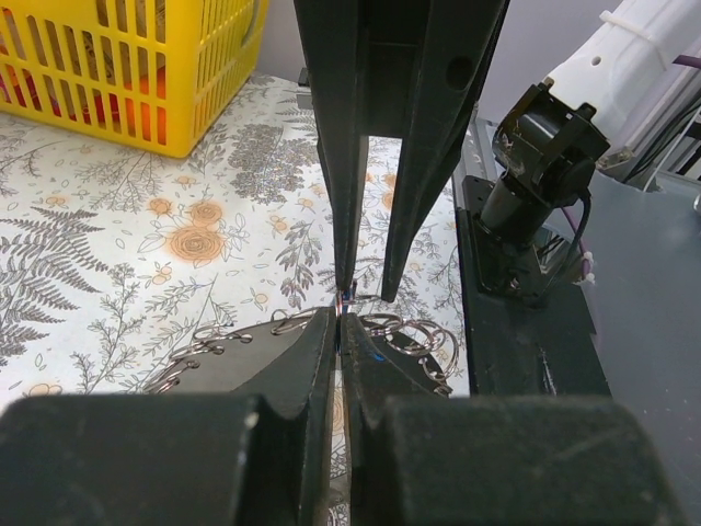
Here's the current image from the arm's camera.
The spot at pixel (587, 212) is at a depth of 38.0 centimetres.
Comparing how far the spot at pixel (59, 69) and the spot at pixel (146, 346) are from the camera, the nearer is the spot at pixel (146, 346).
In the real scene, the spot at pixel (682, 413) and the spot at pixel (146, 346) are separated by 42.2 centimetres, point to point.
